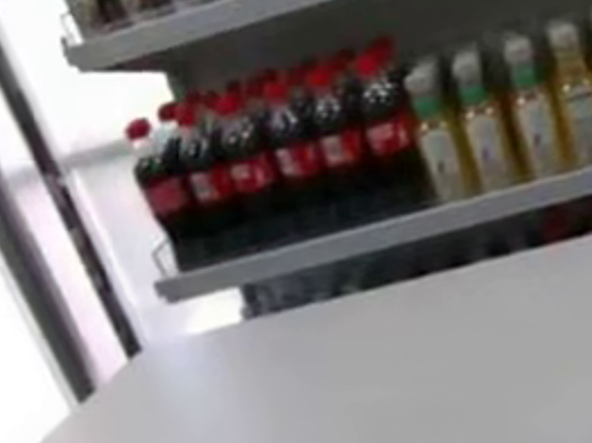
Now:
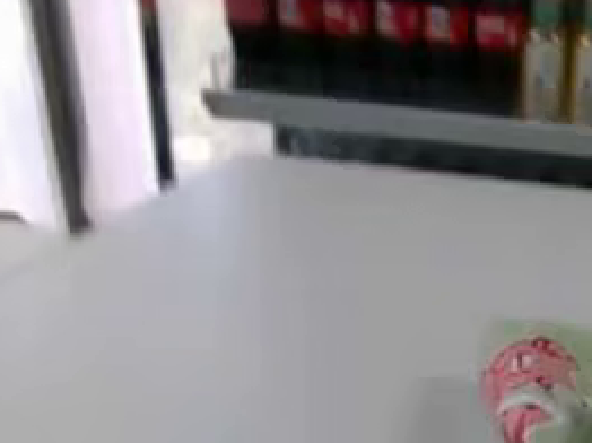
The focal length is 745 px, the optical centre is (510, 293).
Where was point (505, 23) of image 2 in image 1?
[393, 127]
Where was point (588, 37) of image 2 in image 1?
[472, 110]
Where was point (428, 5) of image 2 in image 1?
[321, 137]
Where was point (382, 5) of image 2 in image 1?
[282, 152]
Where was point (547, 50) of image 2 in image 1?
[437, 136]
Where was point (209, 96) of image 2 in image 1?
[160, 285]
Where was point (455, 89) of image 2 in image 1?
[372, 200]
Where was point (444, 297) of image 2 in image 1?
[310, 421]
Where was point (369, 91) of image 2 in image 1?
[298, 230]
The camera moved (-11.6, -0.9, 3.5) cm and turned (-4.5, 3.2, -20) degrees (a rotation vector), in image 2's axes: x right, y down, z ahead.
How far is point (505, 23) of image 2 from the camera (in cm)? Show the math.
Match in image 1: (393, 127)
Lens distortion: small
Without the rotation = (393, 127) rotated by (4.5, -3.2, 20) degrees = (424, 25)
Disparity in x = 424 - 505 = -81 px
Pixels from centre = 424 - 510 = -86 px
Depth = (focal length * move right - pixels from centre * move ahead) / disparity = (745 * (-11.6) - (-86) * 3.5) / (-81) = (-8642 - (-301)) / (-81) = -8341 / (-81) = 103.0 cm
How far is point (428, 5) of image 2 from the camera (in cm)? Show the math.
Match in image 1: (321, 137)
Lens distortion: small
Without the rotation = (321, 137) rotated by (4.5, -3.2, 20) degrees = (350, 8)
Disparity in x = 350 - 428 = -78 px
Pixels from centre = 350 - 510 = -160 px
Depth = (focal length * move right - pixels from centre * move ahead) / disparity = (745 * (-11.6) - (-160) * 3.5) / (-78) = (-8642 - (-560)) / (-78) = -8082 / (-78) = 103.6 cm
